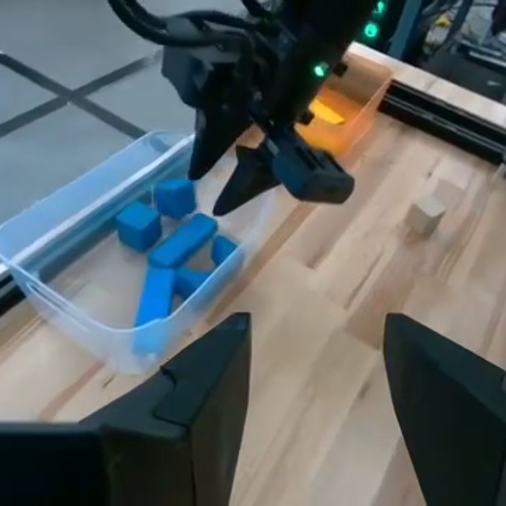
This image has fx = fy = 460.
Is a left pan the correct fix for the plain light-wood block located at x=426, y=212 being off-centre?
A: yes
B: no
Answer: B
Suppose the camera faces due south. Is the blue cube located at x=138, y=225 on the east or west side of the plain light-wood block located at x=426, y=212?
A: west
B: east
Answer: B
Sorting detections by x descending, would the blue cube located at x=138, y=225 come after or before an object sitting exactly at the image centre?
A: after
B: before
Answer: A
